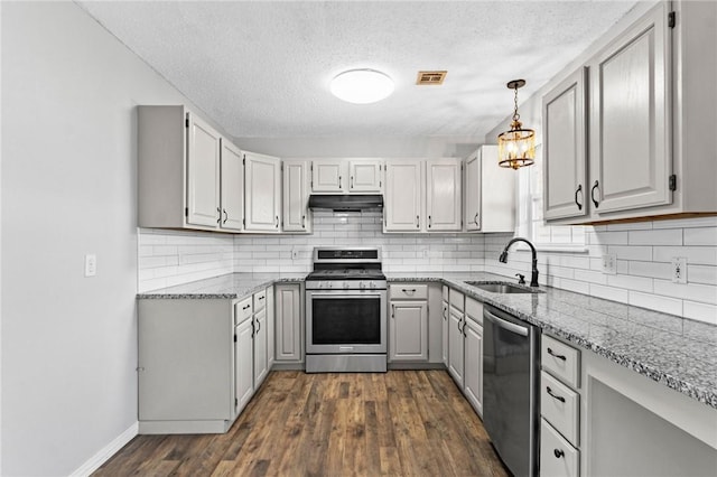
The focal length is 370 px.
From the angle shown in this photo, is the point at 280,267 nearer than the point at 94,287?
No

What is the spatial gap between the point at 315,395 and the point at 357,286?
1.07 m

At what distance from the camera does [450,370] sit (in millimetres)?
3441

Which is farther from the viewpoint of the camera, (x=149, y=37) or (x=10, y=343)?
(x=149, y=37)

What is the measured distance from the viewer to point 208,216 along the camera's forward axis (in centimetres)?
287

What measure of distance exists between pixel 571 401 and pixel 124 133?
287cm

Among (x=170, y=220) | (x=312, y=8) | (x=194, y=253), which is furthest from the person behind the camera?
(x=194, y=253)

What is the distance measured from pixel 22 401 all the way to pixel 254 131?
3156 mm

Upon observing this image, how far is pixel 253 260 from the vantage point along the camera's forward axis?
4.30 metres

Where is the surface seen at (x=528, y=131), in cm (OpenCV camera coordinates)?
(115, -72, 248)

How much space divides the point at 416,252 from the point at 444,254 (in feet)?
1.08

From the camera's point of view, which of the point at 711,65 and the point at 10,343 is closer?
the point at 711,65

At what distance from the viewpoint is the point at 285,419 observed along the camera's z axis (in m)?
2.71

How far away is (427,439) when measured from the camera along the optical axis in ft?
7.94

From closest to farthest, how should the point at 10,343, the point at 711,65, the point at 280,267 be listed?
the point at 711,65 < the point at 10,343 < the point at 280,267

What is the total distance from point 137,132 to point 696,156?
2.98 m

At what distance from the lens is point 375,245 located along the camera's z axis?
14.1 feet

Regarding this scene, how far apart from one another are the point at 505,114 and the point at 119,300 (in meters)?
3.57

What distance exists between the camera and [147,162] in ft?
8.23

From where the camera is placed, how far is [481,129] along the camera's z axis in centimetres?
406

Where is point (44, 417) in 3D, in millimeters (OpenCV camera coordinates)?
(-1494, 849, 1743)

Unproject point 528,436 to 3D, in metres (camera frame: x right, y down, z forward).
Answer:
(0.82, 0.96, 1.77)

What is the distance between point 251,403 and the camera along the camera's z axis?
2.98 m
